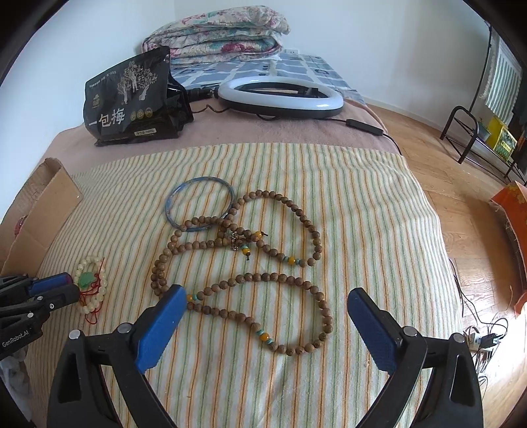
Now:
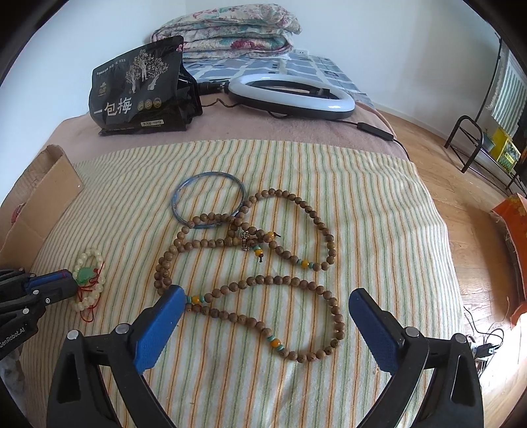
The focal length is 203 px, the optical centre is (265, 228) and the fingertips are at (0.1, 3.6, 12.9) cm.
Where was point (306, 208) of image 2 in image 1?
[293, 207]
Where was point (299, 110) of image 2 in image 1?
[287, 111]
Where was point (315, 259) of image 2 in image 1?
[302, 255]
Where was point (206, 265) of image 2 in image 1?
[198, 265]
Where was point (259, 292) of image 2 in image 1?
[248, 289]
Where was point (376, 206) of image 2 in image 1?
[363, 201]
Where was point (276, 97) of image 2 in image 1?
[264, 100]
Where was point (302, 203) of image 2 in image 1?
[288, 202]
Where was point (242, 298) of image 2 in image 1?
[232, 295]
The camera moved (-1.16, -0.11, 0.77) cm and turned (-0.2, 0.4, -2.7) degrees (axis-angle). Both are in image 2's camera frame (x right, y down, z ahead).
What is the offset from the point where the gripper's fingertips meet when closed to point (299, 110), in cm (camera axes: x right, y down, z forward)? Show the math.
Same point in image 1: (287, 111)
Lens distortion: too large to triangulate
Depth ≈ 26.6 cm
Right of the camera ≈ 5.2 cm
Down from the camera ≈ -17.8 cm
Offset = (right, down, depth) − fingertips = (5.2, -17.8, 26.6) − (0.1, 3.6, 12.9) = (5.1, -21.4, 13.7) cm
Would closing now pinch that exact spot? no
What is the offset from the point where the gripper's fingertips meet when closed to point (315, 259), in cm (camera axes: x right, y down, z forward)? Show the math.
Same point in image 1: (302, 255)
Lens distortion: small
Without the rotation = (302, 255) rotated by (0.2, -0.4, 2.7) degrees = (299, 256)
Shift in x = 299 − 315 = -16 px
Pixels from centre = 299 − 265 = 34 px
Depth = (focal length × move right − pixels from centre × move ahead) / shift = (203 × (-1.16) − 34 × 0.77) / (-16) = (-235.48 − 26.18) / (-16) = -261.66 / (-16) = 16.4 cm
Right of the camera ≈ 4.2 cm
Down from the camera ≈ 2.5 cm
Offset = (right, down, depth) − fingertips = (4.2, 2.5, 16.4) − (0.1, 3.6, 12.9) = (4.1, -1.1, 3.5) cm
Would closing now pinch that exact spot? no
